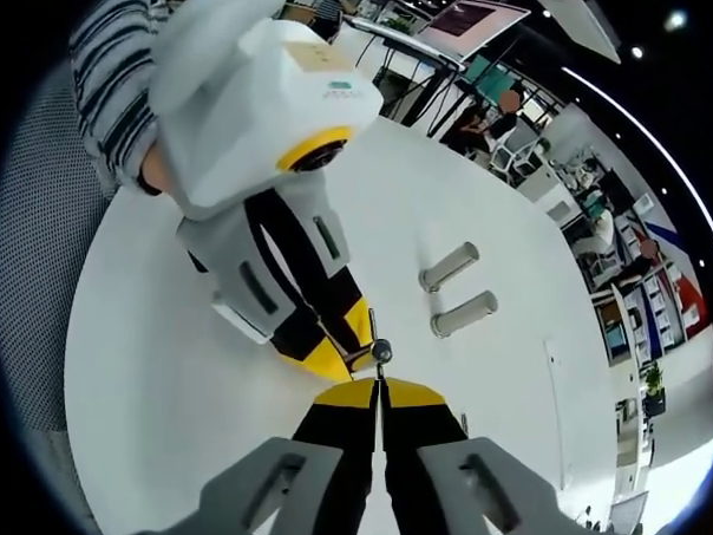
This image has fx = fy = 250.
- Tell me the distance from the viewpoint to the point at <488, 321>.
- 26.5cm
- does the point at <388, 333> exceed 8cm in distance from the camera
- yes
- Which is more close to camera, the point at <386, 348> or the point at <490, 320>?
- the point at <386, 348>
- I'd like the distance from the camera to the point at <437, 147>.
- 47.0cm
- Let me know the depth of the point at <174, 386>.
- 11.3cm
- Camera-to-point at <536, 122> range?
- 365.3cm
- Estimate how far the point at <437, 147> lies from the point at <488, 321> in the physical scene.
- 38.4cm
